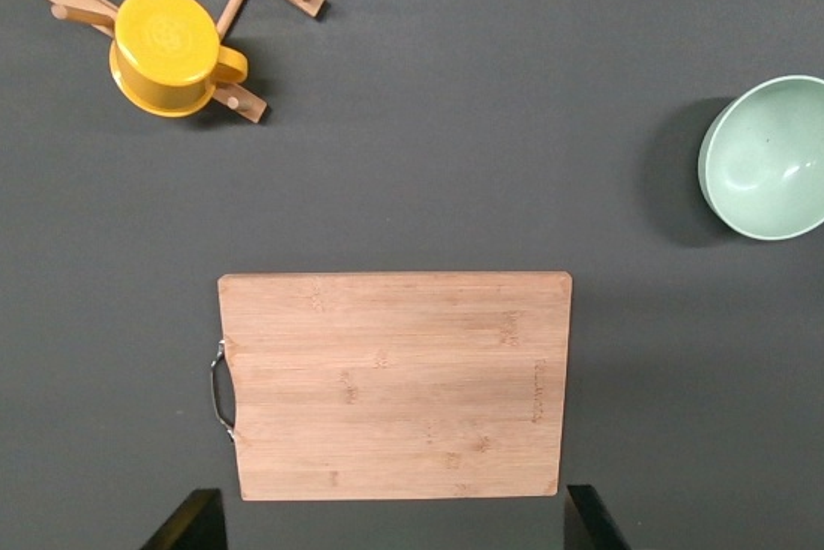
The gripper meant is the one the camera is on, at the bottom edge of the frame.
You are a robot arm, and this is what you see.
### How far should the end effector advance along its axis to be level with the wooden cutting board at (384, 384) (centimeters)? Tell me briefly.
40.3 cm from the fingertips.

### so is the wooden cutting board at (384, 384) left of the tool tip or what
Yes

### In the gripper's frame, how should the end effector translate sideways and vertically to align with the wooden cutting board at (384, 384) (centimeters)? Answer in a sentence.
Move the gripper 3.8 cm left and 5.2 cm down.

